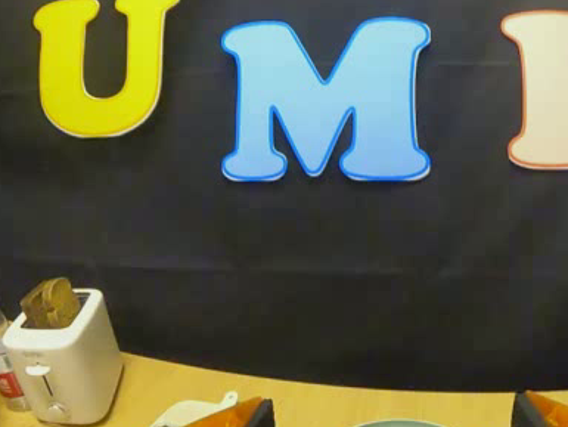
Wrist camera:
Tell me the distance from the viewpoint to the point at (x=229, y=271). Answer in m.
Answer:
approximately 0.802 m
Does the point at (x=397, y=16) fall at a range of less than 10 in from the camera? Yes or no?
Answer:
no
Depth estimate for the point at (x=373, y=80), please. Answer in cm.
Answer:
approximately 69.8 cm
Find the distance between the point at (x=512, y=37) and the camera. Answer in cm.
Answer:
approximately 62.9 cm
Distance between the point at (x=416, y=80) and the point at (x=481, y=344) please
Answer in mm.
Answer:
approximately 504 mm
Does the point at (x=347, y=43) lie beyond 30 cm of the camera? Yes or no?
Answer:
yes
